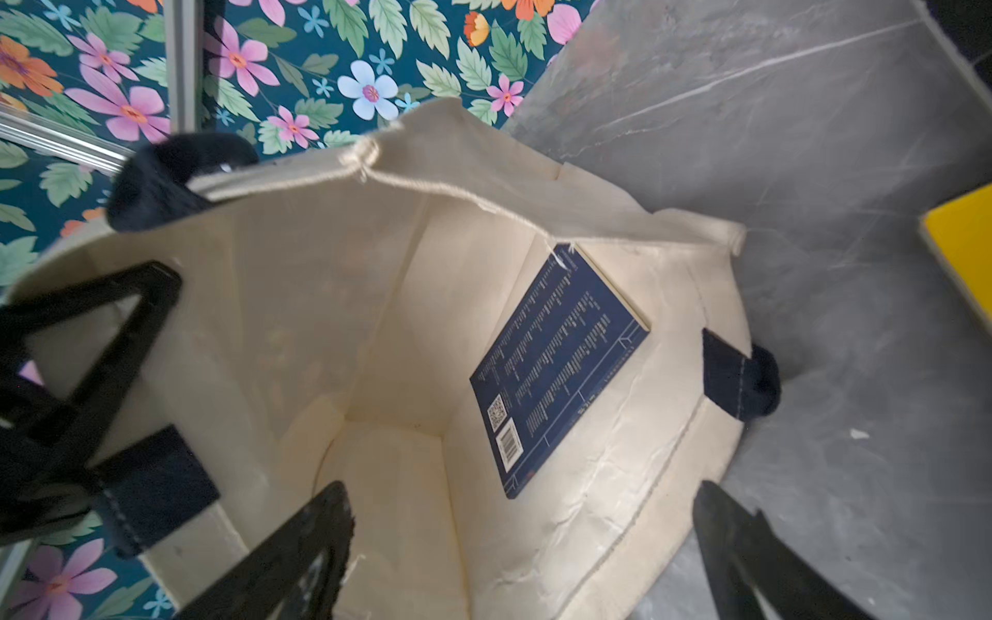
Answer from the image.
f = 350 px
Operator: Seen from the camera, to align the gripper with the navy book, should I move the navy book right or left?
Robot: left
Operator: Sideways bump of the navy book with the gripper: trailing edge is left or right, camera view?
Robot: left
